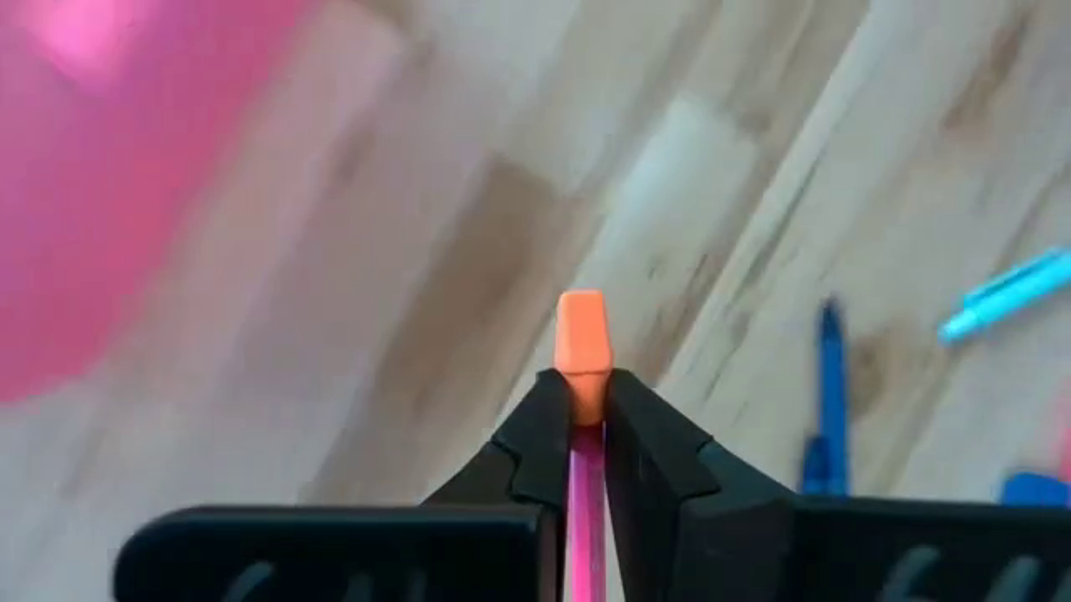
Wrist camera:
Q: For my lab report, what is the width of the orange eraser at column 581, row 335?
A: 1.1 centimeters.
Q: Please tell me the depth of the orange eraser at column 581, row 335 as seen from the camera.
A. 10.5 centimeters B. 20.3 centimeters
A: A. 10.5 centimeters
